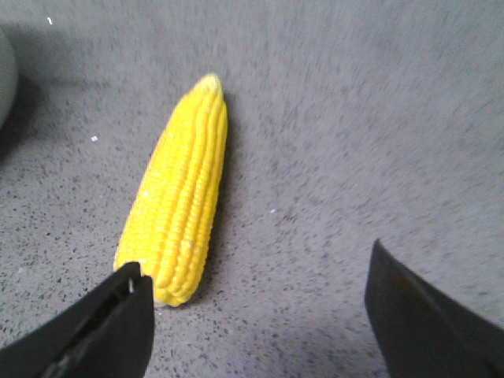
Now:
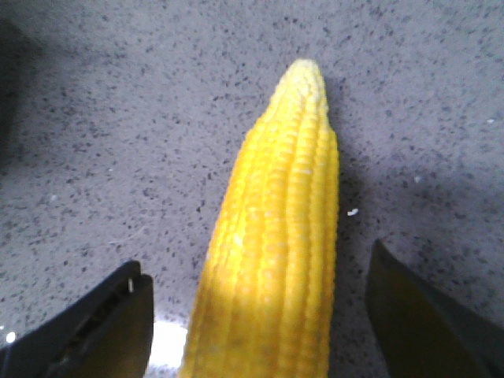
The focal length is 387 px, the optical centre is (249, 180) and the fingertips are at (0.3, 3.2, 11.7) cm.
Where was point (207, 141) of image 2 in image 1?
[157, 123]
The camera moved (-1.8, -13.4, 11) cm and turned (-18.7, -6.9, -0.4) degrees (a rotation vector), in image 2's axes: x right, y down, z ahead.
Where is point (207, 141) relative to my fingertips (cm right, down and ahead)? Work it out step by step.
Match in image 1: (157, 123)
Lens distortion: small
Corrected for the turn = (157, 123) rotated by (18.7, 6.9, 0.4) degrees = (199, -16)
Shift in y = -16 - 141 = -157 px
Pixels from centre = -16 - 180 = -196 px
Depth = (focal length * move down - pixels from centre * move ahead) / shift = (387 * (-13.4) - (-196) * 11) / (-157) = (-5185.8 - (-2156)) / (-157) = -3029.8 / (-157) = 19.3 cm
Right of the camera = (x - centre x) * depth / focal length = (207 - 249) * 19.3 / 387 = -2.1 cm
Down from the camera = (y - centre y) * depth / focal length = (141 - 180) * 19.3 / 387 = -1.9 cm
Offset = (right, down, depth) - fingertips = (-2.1, -1.9, 19.3) - (0.3, 3.2, 11.7) = (-2.4, -5.1, 7.6) cm
Would closing now pinch that exact spot? no
